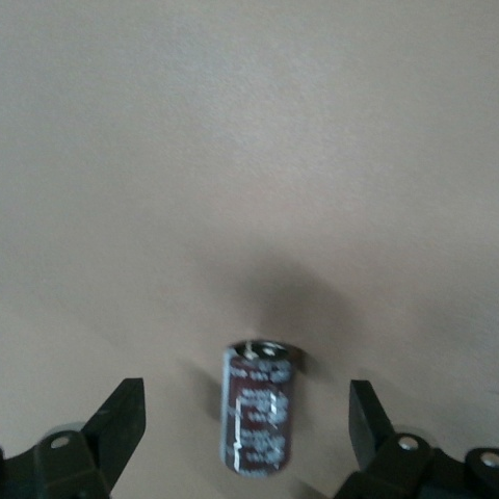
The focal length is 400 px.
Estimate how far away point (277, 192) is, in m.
0.172
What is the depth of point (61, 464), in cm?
9.8
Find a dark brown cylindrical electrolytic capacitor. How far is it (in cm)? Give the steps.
Location: (260, 368)
Endpoints: (250, 475), (263, 341)
Apparent span = √((263 − 250)² + (475 − 341)²) = 135 px
Actual span ≈ 5.1 cm
Depth = focal length × actual span ÷ apparent span = 400 × 5.1 ÷ 135 = 15.1 cm
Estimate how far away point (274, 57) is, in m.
0.168
